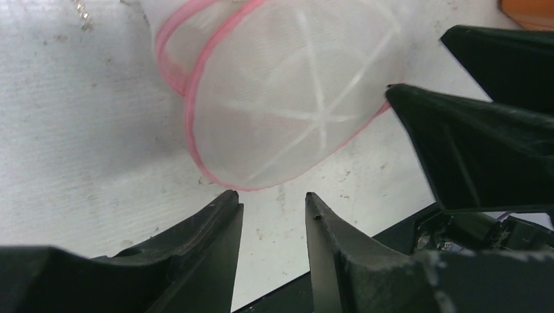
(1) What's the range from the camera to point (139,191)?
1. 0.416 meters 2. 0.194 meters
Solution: 2. 0.194 meters
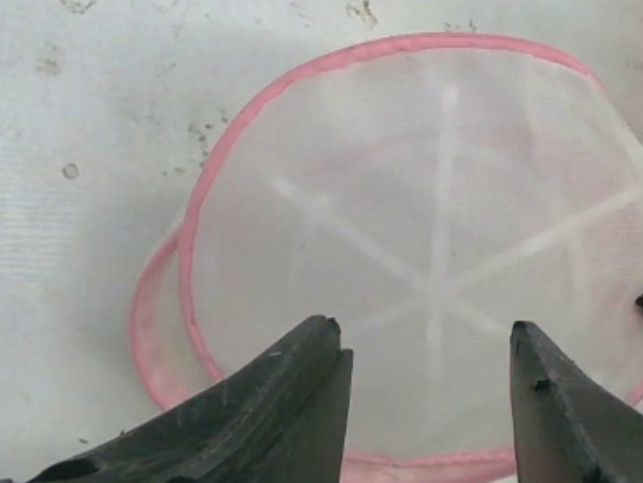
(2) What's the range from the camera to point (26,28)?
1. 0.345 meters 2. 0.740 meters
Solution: 1. 0.345 meters
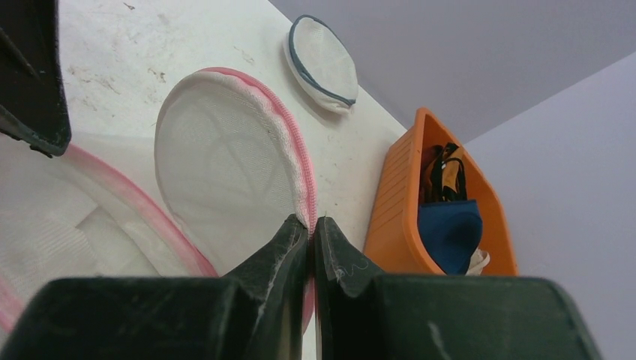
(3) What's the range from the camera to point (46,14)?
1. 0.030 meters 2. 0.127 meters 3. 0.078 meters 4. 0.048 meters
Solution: 2. 0.127 meters
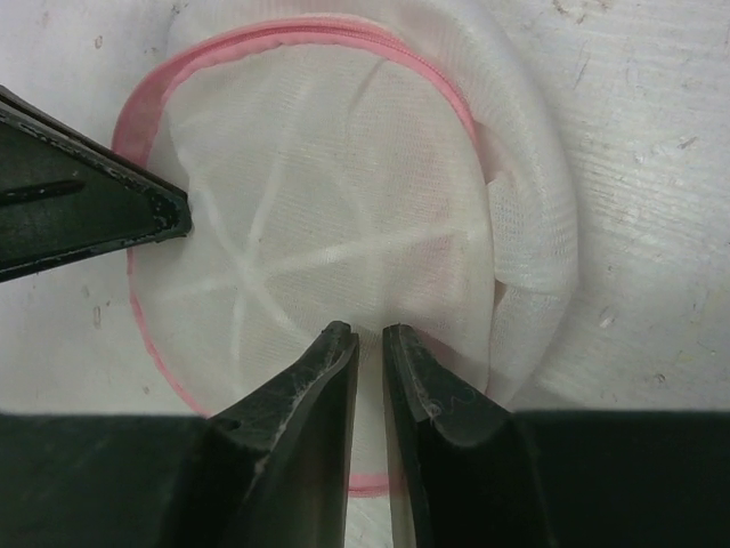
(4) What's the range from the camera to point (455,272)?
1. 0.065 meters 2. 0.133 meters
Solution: 2. 0.133 meters
